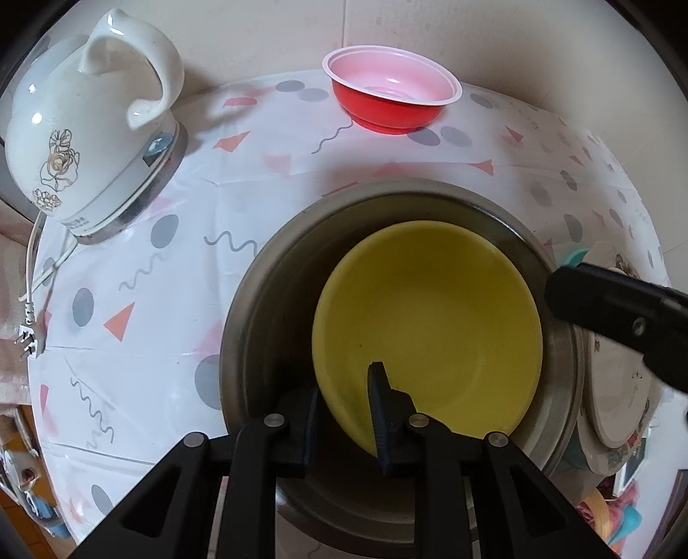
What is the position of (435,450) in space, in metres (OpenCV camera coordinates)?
(0.027, 0.043, 0.062)

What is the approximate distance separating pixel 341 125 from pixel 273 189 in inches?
3.50

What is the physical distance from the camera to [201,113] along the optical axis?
7.52 inches

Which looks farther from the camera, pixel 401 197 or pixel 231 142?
pixel 231 142

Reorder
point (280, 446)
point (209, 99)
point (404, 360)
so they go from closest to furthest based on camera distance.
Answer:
point (280, 446) < point (404, 360) < point (209, 99)

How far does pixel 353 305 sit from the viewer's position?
4.92 inches

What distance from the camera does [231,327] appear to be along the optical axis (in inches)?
3.62

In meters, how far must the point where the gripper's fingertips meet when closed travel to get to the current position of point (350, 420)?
0.04

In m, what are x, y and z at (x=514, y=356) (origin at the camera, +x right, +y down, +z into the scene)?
(0.093, 0.031, 0.117)

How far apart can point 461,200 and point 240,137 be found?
0.590 ft

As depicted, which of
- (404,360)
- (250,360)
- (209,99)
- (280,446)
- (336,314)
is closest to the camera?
(280,446)

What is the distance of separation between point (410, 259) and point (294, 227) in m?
0.06

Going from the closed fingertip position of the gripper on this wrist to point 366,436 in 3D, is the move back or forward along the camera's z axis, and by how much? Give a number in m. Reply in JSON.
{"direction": "back", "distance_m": 0.040}

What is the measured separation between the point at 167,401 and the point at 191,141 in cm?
21.5

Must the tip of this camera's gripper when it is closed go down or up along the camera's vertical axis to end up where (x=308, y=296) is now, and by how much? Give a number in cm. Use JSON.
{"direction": "up", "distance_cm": 3.6}

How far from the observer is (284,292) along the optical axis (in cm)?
10.4

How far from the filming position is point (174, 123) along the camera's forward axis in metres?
0.16

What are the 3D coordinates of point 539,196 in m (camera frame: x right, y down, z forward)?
(0.189, -0.097, 0.184)

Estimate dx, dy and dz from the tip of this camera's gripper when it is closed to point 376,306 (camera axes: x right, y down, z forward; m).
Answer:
(0.019, -0.030, 0.006)

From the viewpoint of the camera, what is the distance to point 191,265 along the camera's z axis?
0.15 meters

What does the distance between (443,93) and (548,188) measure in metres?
0.14

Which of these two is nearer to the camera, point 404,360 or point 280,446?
point 280,446

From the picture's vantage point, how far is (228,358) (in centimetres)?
8.9

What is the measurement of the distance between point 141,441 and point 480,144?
1.201 feet

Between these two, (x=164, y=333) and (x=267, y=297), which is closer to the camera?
(x=267, y=297)

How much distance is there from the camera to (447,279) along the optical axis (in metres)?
0.14

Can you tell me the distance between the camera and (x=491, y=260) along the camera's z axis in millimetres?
119
